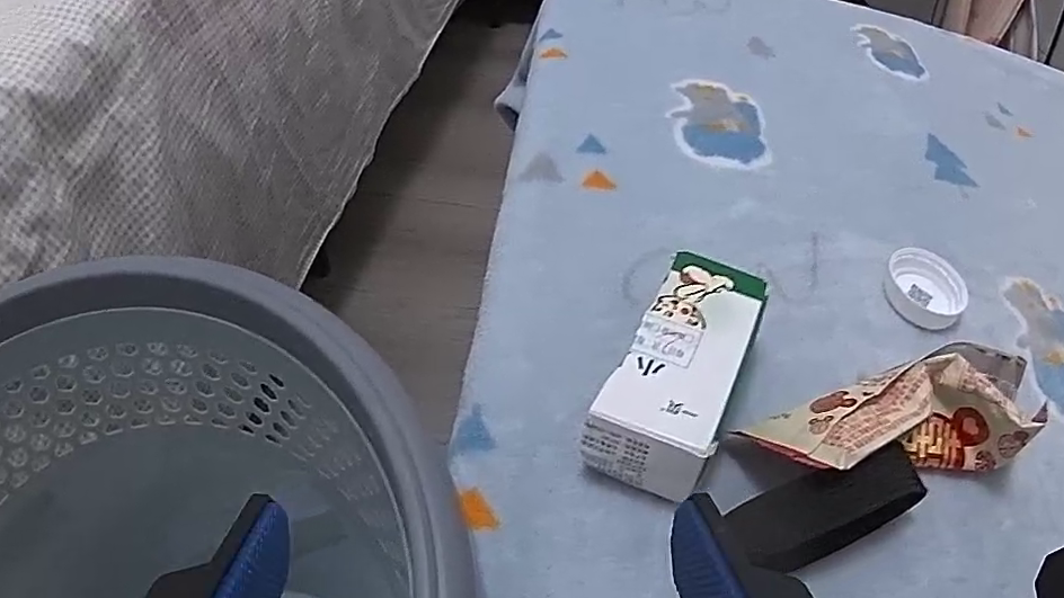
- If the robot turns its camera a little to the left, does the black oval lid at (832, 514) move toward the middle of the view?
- no
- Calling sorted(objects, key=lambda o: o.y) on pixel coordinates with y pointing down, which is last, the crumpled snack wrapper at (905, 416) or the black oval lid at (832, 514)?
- the black oval lid
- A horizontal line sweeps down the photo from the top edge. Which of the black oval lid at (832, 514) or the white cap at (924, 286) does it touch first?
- the white cap
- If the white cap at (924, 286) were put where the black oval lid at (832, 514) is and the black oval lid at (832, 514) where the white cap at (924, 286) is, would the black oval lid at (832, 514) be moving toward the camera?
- no
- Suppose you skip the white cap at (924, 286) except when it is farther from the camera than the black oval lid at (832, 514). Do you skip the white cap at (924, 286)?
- no
